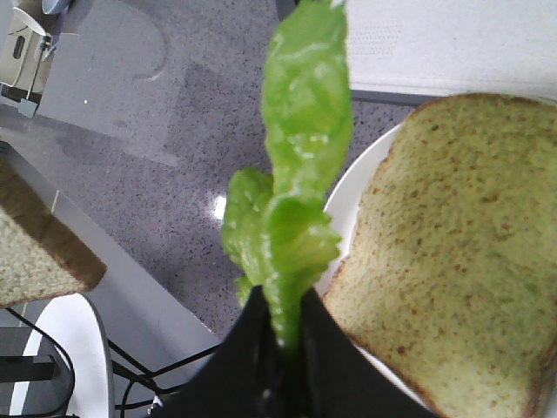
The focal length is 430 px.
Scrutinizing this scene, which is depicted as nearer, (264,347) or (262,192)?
(264,347)

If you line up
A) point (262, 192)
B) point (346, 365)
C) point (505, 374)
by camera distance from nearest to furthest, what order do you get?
point (346, 365) < point (262, 192) < point (505, 374)

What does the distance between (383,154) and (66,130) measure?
26.91 inches

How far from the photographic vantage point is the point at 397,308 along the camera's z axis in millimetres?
214

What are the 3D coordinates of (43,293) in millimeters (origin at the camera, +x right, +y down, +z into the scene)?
(-138, 56, 258)

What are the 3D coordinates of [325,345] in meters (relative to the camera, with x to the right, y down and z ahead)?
(0.009, 0.028, 0.081)

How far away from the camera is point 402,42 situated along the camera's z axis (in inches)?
10.62

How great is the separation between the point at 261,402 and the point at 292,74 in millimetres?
72

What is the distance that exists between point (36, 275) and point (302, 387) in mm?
215

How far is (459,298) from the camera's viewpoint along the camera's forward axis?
19.1 centimetres

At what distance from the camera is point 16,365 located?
87.6 cm

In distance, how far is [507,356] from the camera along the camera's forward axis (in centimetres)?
17.3

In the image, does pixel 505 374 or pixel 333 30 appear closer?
pixel 333 30

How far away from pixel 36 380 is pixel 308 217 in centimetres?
102.7

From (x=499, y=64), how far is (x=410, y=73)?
2.01 inches

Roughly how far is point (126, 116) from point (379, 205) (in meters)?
0.454

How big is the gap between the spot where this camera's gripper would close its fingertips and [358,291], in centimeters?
12.5

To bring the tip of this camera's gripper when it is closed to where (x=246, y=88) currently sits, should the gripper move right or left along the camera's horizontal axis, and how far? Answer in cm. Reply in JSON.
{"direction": "left", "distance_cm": 3.0}

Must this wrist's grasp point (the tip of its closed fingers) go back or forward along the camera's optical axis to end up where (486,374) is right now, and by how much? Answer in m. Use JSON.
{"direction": "forward", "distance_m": 0.062}

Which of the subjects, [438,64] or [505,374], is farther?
[438,64]

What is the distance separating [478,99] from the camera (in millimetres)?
192

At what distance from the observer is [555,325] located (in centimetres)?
16.4

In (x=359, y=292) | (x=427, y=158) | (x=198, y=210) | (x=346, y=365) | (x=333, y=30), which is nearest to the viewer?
(x=346, y=365)

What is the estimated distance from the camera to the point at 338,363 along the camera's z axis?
0.247 feet

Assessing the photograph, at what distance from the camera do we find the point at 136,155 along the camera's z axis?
1.760 feet

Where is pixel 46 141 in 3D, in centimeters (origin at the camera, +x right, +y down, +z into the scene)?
(-45.1, -11.3, 85.0)

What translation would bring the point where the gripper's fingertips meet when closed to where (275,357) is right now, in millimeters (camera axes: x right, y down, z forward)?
(-3, 0, -29)
